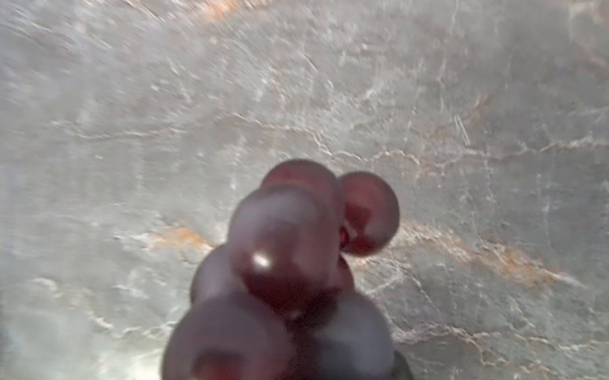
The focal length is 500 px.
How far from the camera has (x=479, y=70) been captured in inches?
8.04

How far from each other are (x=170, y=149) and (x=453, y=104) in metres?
0.127

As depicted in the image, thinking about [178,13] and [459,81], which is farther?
[178,13]

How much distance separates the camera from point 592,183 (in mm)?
196

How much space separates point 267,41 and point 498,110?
0.105 m

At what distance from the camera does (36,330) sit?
244mm

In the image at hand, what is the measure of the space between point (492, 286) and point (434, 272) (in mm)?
22

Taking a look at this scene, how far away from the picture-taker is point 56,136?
0.801 ft

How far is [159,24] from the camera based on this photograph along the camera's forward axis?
0.768 ft

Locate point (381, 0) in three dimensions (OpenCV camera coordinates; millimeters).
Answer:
(35, -79, 213)

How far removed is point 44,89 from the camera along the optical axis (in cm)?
24.6

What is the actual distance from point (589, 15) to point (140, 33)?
201 millimetres

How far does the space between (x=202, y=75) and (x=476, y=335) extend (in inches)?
6.07

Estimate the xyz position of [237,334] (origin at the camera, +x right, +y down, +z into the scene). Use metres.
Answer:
(-0.009, 0.017, 0.071)

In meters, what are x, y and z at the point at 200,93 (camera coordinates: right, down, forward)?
(-0.047, -0.043, 0.230)

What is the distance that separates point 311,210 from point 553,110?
0.157 meters

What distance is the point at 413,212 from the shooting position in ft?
0.688

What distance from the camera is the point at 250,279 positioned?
0.266 ft

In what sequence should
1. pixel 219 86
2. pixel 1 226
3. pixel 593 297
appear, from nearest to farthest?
pixel 593 297
pixel 219 86
pixel 1 226

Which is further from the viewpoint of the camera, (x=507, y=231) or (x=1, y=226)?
(x=1, y=226)

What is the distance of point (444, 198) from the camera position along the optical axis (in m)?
0.207

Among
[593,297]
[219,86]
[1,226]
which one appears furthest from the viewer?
[1,226]

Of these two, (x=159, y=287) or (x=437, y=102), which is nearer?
(x=437, y=102)
